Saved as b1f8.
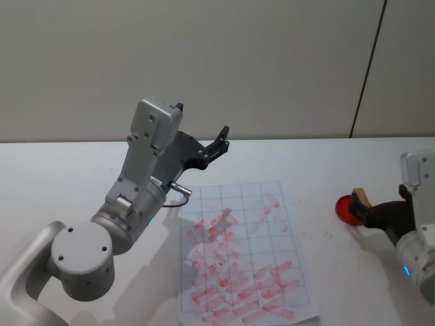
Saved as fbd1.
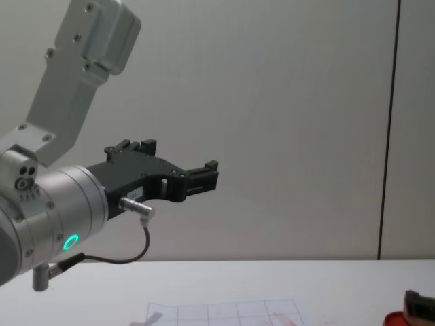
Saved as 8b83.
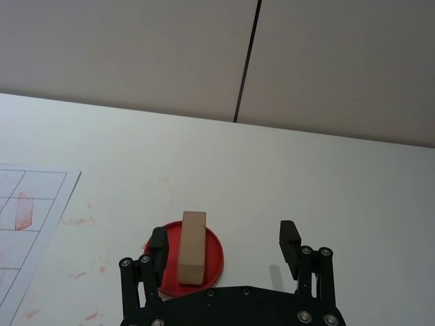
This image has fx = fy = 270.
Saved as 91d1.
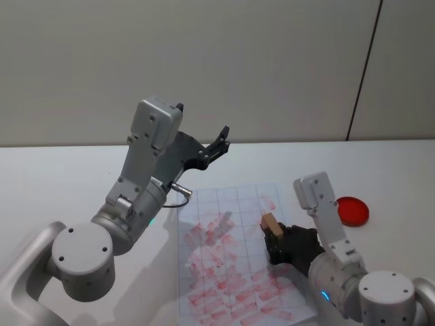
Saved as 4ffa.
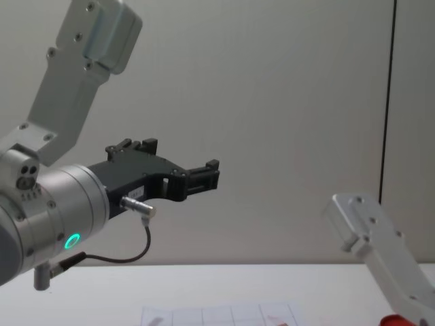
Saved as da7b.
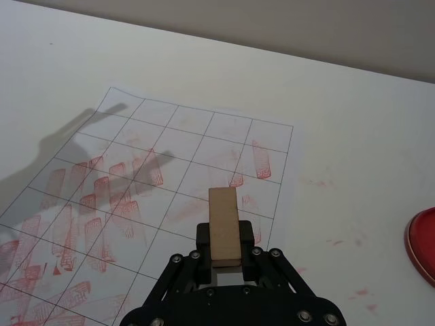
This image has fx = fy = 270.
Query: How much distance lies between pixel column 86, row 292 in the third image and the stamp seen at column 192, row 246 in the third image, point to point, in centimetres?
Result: 9.1
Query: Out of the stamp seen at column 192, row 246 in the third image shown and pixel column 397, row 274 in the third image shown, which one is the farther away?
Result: pixel column 397, row 274 in the third image shown
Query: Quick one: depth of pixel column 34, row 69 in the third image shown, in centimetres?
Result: 34.9
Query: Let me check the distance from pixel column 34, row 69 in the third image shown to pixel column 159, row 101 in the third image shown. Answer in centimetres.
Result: 16.8
